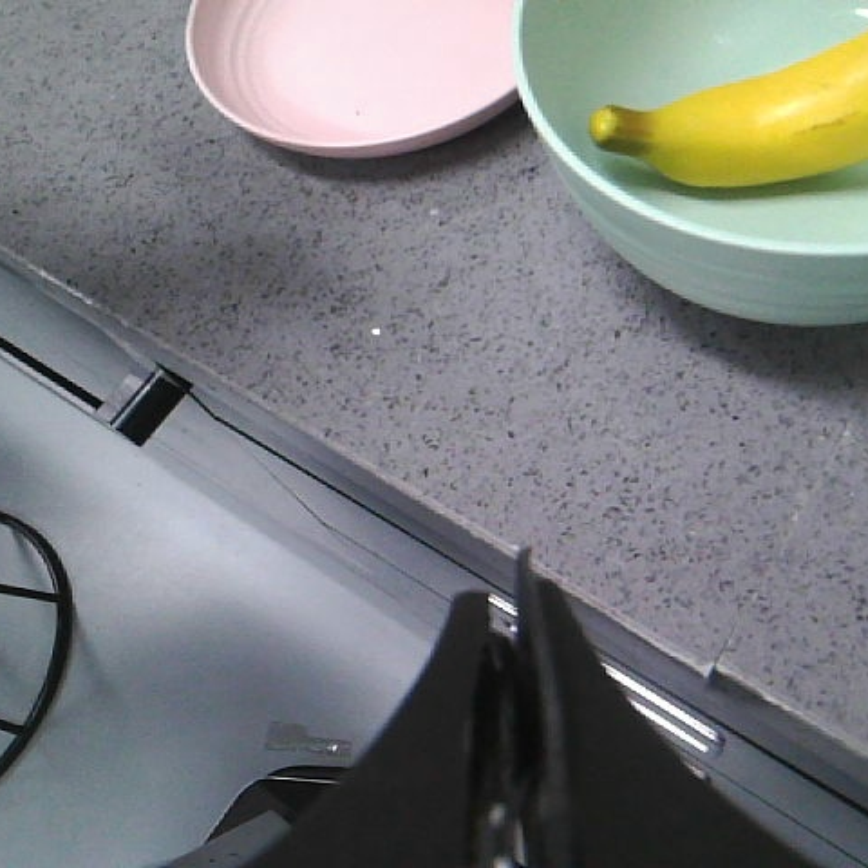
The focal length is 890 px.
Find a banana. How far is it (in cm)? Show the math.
Location: (823, 113)
Edge pixels: (827, 49), (864, 160)
Span in the image = sqrt((864 - 827)**2 + (160 - 49)**2) = 117 px
Actual span ~ 4.0 cm
Distance from the camera = focal length * actual span / span in the image = 890 * 4.0 / 117 = 30.4 cm
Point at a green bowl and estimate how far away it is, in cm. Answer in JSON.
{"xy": [789, 254], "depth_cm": 22.9}
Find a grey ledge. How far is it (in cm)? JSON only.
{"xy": [192, 597], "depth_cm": 127.5}
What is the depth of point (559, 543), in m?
0.30
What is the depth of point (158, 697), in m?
1.22
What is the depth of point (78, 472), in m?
1.40
